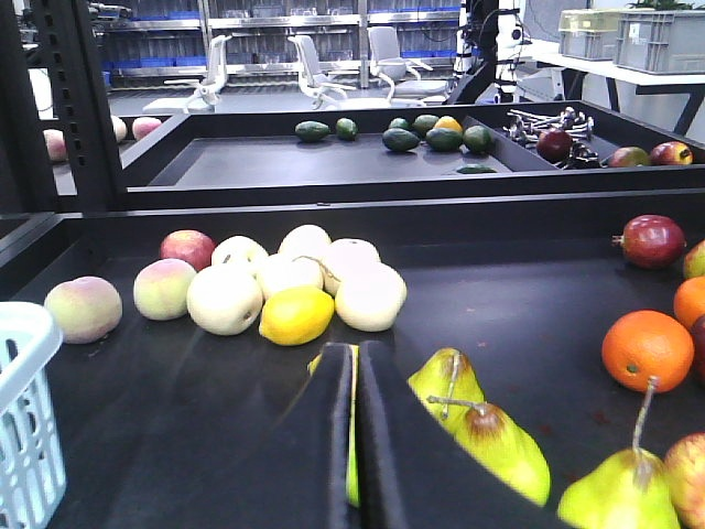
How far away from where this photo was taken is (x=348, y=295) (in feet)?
2.039

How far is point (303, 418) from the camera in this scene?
0.085 m

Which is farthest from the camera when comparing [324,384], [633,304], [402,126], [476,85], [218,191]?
[476,85]

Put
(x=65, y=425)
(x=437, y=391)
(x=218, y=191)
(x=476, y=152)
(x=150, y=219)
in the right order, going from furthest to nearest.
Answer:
(x=476, y=152) > (x=218, y=191) > (x=150, y=219) > (x=65, y=425) > (x=437, y=391)

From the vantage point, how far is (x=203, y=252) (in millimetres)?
754

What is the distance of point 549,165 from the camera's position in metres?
1.090

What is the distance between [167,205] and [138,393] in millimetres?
452

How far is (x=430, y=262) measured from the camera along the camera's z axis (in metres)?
0.824

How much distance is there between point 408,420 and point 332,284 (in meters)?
0.602

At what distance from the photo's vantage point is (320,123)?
153.4 centimetres

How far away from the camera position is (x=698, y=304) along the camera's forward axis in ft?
1.866

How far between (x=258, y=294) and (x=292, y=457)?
0.586m

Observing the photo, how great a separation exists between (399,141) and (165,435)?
1.034 meters

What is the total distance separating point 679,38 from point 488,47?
0.746 m

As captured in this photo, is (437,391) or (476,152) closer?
(437,391)

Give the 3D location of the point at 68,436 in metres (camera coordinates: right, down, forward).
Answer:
(-0.256, 0.173, 0.505)

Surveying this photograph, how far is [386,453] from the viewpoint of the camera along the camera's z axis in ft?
0.249

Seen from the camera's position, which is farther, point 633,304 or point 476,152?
point 476,152

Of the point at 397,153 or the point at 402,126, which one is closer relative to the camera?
the point at 397,153

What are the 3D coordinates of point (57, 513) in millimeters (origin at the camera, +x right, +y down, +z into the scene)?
(-225, 205, 426)

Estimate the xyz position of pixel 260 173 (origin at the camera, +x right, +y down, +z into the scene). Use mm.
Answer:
(-204, -172, 1259)

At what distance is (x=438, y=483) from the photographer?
0.222 ft

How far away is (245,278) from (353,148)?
89.4 cm
